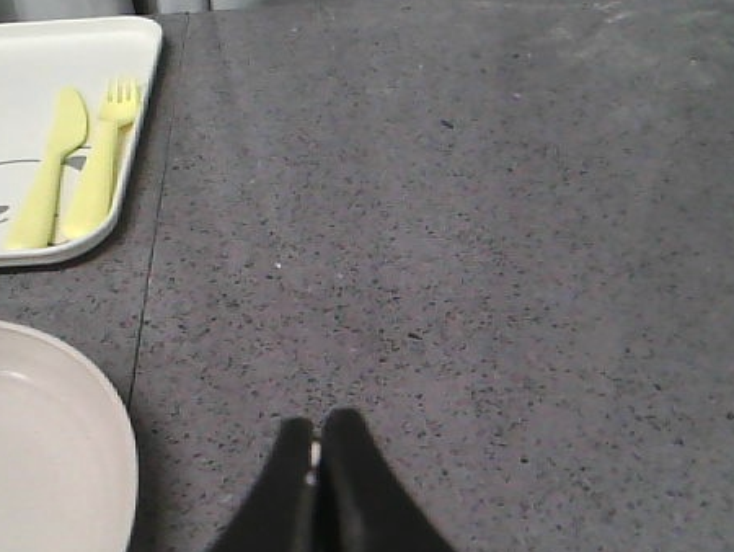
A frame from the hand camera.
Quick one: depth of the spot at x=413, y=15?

I'd say 59.8 centimetres.

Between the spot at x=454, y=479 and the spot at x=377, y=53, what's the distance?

They're about 34.2 centimetres apart.

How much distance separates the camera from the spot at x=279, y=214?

The spot at x=279, y=214 sits about 42.7 centimetres away.

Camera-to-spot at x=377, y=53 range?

Somewhere near 55.7 centimetres.

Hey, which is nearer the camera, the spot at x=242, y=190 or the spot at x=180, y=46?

It's the spot at x=242, y=190.

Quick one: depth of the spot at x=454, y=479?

30.7 centimetres.

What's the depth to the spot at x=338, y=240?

I'd estimate 41.0 centimetres.

